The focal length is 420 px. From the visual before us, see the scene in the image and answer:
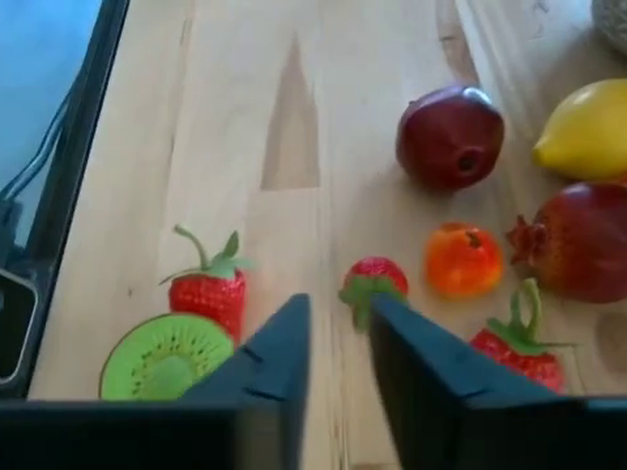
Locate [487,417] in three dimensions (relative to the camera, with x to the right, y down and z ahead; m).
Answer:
(0.021, 0.022, 0.052)

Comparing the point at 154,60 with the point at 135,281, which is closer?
the point at 135,281

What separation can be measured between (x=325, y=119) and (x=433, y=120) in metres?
0.074

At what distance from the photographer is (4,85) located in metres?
1.567

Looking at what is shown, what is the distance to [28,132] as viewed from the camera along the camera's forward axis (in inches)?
56.54

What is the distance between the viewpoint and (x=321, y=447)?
15.9 cm

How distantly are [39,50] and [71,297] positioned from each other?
6.257ft

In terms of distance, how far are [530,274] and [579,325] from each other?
27mm

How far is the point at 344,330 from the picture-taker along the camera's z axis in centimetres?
18.0

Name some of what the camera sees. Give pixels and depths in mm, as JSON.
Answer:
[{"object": "small strawberry", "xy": [375, 282], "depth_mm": 167}, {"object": "lemon", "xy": [601, 127], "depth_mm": 174}, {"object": "stemmed strawberry", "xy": [207, 290], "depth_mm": 165}]

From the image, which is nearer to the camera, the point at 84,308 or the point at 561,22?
the point at 84,308

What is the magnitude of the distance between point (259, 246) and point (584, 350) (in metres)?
0.144

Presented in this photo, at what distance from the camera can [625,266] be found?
5.89 inches

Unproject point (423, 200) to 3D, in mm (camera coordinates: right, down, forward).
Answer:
(54, -17, 207)

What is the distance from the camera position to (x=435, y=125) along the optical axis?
178 mm

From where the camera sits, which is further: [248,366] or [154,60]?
[154,60]

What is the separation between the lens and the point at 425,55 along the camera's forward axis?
0.254 meters

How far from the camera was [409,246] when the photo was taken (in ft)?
0.641
